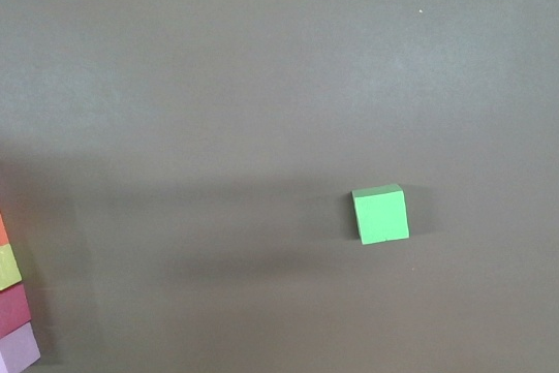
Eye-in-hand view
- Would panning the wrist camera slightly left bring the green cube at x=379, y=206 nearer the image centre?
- no
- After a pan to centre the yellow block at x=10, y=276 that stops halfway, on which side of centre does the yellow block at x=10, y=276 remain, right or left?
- left
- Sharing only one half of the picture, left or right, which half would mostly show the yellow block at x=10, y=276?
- left
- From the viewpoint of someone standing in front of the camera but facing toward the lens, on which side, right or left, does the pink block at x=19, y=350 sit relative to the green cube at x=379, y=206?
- right
